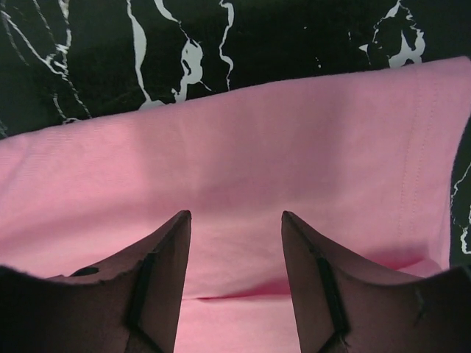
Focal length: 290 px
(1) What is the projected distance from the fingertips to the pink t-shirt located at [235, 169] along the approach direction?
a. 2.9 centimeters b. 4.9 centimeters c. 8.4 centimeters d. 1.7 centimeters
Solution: a
